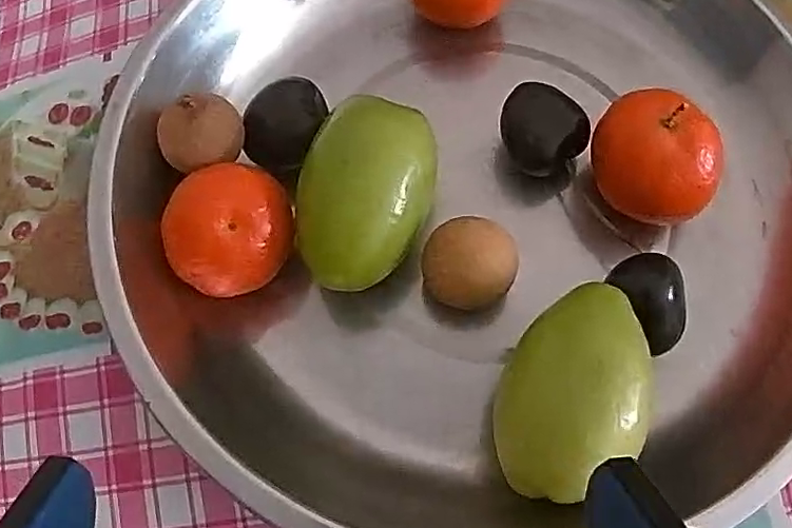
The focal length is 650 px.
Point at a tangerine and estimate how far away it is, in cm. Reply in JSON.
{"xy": [230, 215], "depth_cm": 16.8}
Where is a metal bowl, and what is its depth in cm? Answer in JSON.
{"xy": [341, 415], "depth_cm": 17.3}
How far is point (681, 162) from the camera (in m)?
0.154
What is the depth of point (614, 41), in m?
0.206
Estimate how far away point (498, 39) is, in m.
0.213
